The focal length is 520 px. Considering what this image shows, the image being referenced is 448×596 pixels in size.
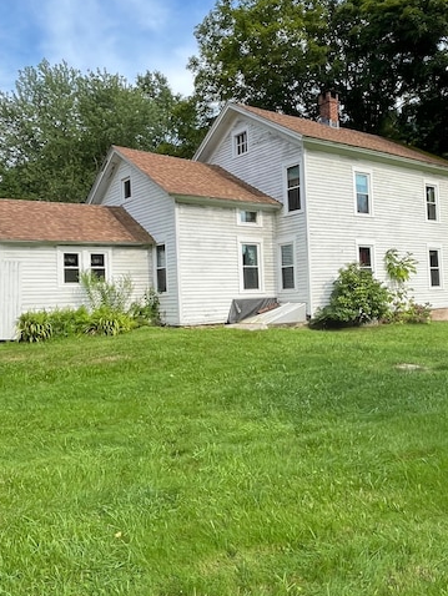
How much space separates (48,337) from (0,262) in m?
2.38

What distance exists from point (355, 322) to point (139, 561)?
1485 cm

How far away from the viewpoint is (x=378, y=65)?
25012mm

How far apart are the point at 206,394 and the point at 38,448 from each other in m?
2.38

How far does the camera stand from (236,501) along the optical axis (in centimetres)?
344

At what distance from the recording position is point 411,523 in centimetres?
298

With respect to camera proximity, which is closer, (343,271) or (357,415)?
(357,415)

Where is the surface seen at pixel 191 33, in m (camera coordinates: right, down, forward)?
(-1.88, -16.07, 31.15)

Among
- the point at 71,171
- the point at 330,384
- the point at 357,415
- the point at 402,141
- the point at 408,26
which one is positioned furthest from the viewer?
the point at 71,171

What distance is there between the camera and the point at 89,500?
362cm

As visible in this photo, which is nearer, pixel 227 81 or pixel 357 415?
pixel 357 415

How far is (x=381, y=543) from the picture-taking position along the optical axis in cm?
280

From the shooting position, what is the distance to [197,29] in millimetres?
30773

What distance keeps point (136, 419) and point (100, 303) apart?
11117 millimetres

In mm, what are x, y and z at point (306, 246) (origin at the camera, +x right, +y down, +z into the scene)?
(2787, -1747, 17082)

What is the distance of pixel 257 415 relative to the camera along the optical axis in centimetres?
567

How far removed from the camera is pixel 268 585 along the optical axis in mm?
2499

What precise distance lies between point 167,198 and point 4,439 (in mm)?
12250

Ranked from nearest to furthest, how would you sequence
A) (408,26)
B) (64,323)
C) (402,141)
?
(64,323), (408,26), (402,141)

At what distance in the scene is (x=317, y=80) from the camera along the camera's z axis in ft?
94.3

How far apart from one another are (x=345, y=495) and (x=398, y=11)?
25.3 metres

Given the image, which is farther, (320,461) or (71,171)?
(71,171)

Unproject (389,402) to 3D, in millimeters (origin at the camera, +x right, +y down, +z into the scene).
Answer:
(1927, 1196, 5878)
